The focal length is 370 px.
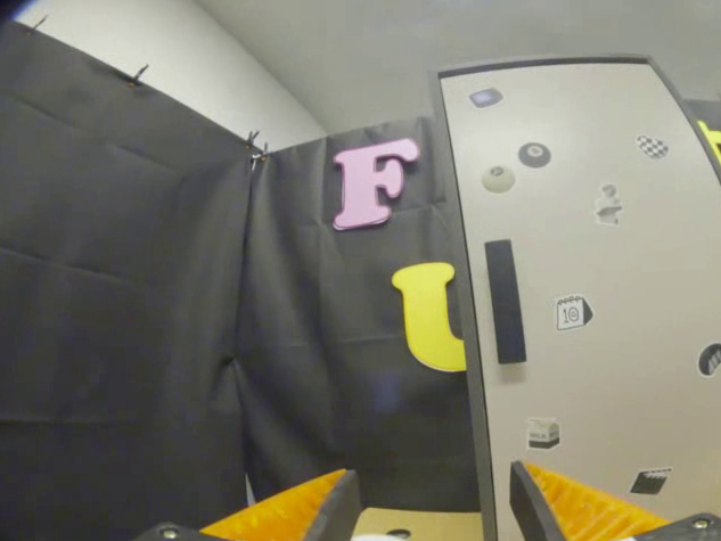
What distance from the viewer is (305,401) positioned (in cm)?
99.5

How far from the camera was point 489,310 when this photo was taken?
0.383 meters

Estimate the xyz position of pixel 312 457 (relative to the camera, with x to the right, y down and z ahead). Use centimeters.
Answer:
(-17.1, 62.6, 95.9)

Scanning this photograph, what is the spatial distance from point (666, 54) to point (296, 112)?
8.992ft

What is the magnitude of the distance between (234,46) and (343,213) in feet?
6.079

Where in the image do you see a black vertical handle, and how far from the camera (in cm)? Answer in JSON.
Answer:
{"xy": [505, 302], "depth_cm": 34.2}

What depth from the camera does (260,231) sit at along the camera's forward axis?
122.1cm

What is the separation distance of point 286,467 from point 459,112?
1.129m

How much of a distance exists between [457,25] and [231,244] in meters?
2.042

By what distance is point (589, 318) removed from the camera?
332 millimetres

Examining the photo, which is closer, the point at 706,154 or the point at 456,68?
the point at 706,154

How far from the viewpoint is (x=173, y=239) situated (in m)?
0.994

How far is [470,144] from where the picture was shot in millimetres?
462

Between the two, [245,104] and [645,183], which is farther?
[245,104]

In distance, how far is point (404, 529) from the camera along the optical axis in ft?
2.235

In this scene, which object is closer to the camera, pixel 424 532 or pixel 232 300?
pixel 424 532

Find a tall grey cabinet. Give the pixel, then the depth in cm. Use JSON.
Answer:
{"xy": [619, 328], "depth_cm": 31.4}

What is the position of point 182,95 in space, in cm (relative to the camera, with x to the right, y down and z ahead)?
(-92.4, -96.6, 145.1)

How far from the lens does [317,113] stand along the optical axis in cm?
282.3
